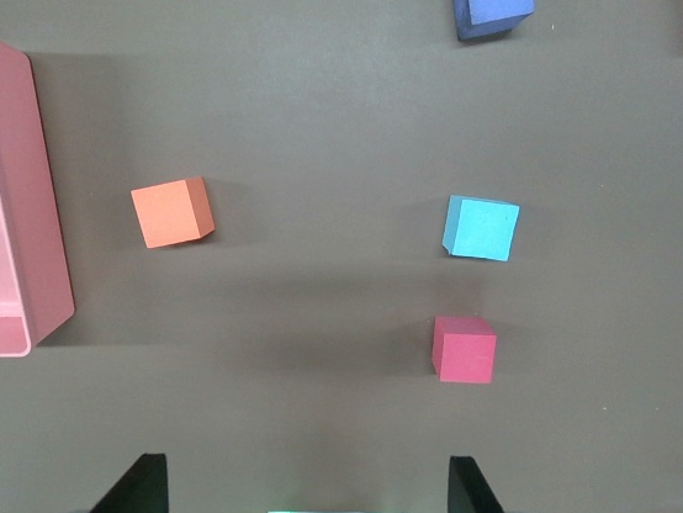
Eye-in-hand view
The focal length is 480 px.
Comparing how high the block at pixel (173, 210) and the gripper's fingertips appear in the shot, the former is higher.
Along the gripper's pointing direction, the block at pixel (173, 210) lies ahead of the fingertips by 34.2 cm.
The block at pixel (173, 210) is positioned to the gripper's left.
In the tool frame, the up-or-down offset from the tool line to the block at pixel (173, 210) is 11.2 cm up.
